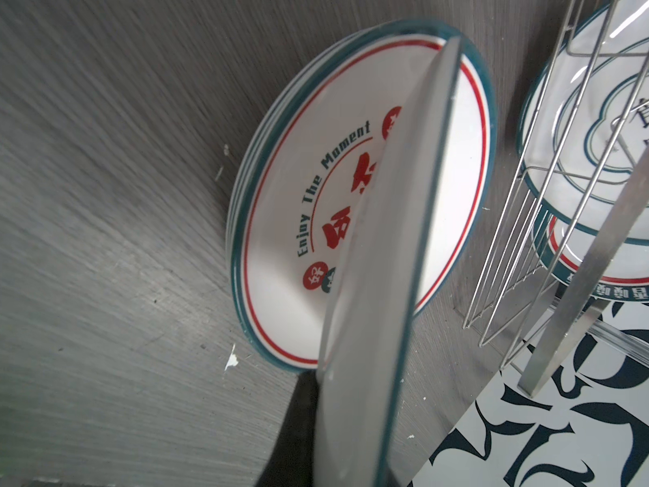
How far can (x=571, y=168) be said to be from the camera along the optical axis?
23.3cm

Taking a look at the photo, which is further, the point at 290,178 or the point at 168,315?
the point at 168,315

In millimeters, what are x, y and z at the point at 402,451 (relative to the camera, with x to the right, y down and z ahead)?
(152, 381, 548)

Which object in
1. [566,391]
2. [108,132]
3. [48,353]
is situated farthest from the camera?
[566,391]

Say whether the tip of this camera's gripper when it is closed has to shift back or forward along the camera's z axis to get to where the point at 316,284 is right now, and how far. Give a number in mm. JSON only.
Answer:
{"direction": "forward", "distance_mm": 66}

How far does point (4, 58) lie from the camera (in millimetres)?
81

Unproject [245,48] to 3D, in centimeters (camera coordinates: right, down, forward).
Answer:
(-3.4, -7.8, 11.3)

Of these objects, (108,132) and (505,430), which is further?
(505,430)

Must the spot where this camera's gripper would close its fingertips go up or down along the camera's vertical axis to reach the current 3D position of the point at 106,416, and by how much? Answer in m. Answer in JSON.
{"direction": "down", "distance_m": 0.042}

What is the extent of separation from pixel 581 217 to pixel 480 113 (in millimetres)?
169

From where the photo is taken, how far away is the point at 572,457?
26.97 inches

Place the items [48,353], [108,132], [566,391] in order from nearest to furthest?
[108,132] → [48,353] → [566,391]

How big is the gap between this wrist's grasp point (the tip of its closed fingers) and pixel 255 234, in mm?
60

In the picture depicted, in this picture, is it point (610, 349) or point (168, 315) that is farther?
point (610, 349)

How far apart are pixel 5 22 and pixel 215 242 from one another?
0.097 m

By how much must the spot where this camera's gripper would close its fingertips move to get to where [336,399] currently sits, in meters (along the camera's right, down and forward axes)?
(0.004, -0.009, -0.023)

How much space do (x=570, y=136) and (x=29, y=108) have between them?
0.333 m

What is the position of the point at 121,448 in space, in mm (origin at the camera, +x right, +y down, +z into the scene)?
(-122, 115, 168)

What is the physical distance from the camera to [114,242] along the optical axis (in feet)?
0.389

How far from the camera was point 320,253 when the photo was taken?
0.511 feet

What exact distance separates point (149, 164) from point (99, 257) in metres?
0.044

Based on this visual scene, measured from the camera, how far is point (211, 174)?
128 millimetres

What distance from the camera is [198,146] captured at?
0.120m

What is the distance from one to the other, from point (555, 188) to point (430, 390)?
1.210 feet

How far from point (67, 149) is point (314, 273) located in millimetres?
117

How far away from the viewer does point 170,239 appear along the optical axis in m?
0.131

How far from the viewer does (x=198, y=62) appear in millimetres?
107
